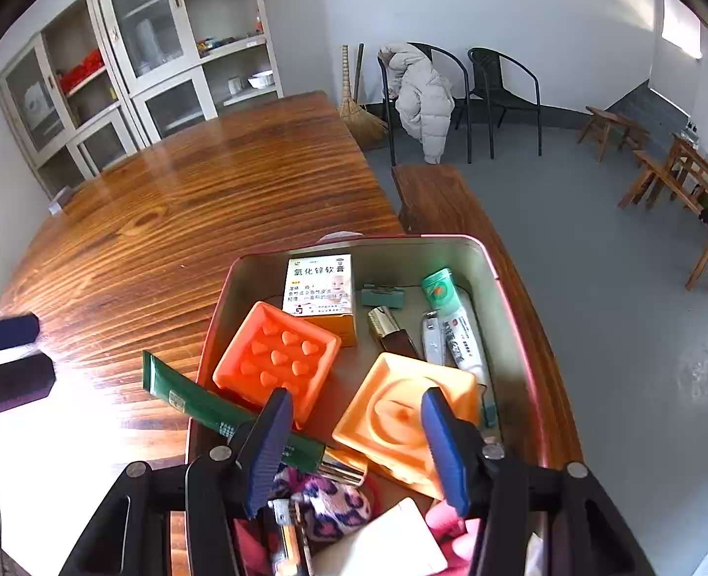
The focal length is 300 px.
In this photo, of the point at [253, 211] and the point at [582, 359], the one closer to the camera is the point at [253, 211].
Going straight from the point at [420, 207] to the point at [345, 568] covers seventy-nine centimetres.
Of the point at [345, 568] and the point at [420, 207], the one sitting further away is the point at [420, 207].
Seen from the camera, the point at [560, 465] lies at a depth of thirty-six centimetres.
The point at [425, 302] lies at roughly twenty-three centimetres from the camera.
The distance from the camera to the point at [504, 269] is sixty-three centimetres.
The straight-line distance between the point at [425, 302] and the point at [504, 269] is fifty centimetres.
